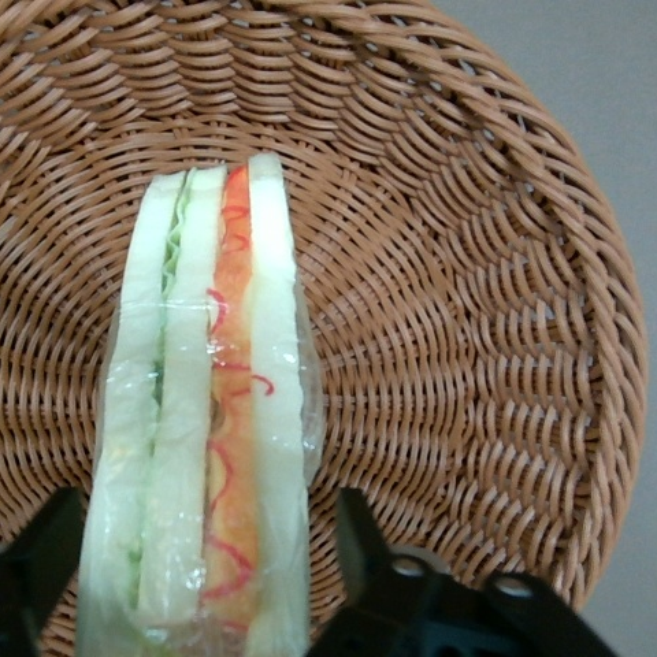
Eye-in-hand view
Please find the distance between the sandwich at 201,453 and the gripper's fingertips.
About 0.051 meters straight-line.
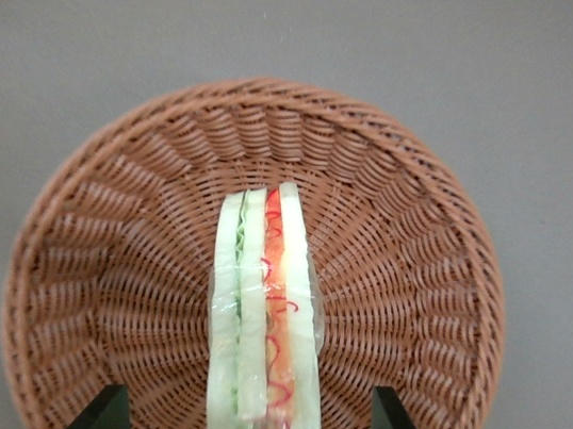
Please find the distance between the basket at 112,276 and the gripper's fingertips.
About 0.161 meters straight-line.
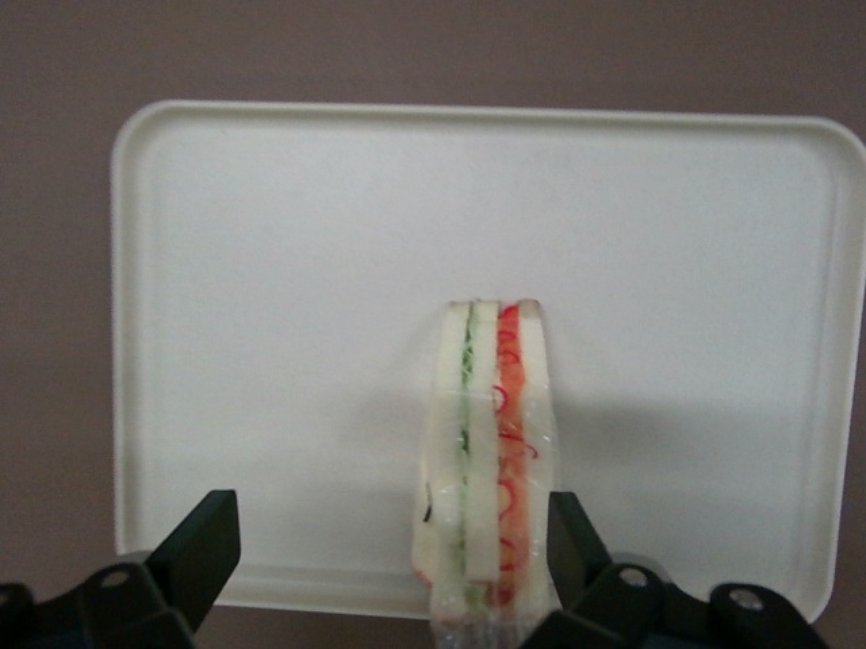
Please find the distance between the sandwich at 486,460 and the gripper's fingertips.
About 0.055 meters straight-line.
